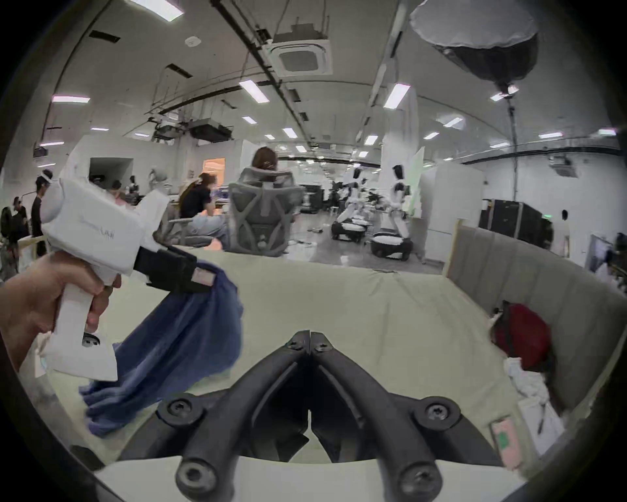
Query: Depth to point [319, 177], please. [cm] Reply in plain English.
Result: The range from the camera to point [319, 177] is 738 cm.
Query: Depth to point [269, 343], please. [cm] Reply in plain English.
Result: The range from the camera to point [269, 343] is 45 cm.
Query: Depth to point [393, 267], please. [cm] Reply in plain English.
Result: The range from the camera to point [393, 267] is 251 cm.
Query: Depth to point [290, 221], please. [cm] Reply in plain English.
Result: The range from the camera to point [290, 221] is 139 cm.
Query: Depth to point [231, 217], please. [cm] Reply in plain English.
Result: The range from the camera to point [231, 217] is 124 cm.
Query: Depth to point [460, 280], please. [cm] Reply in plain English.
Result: The range from the camera to point [460, 280] is 82 cm.
